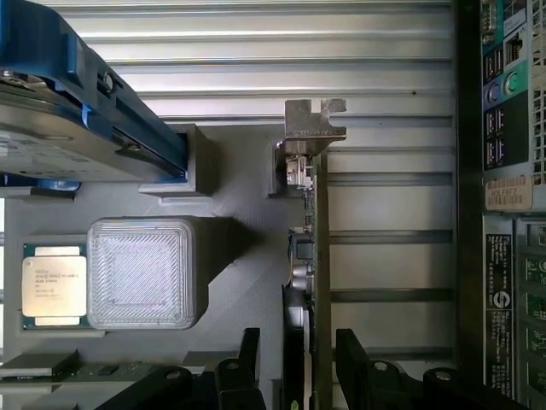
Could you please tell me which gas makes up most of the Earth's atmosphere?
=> Nitrogen
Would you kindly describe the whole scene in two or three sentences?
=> Computer parts are arranged on a grey holder over a ridged, silvery metal surface, including a processor, a clear ribbed plastic block and a blue-and-metal drive-like part at the upper left. A circuit card with a metal bracket stands upright near the middle, between two black gripper fingers at the bottom. Along the right edge is part of a computer case with connector ports and vents.
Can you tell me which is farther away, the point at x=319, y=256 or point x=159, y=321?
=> the point at x=319, y=256
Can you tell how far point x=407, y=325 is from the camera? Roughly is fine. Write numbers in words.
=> twenty-two centimetres
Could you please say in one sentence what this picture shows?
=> A black gripper is positioned around an upright circuit card with a metal bracket, among other computer parts on a grey holder.
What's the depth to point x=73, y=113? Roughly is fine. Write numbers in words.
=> nine centimetres
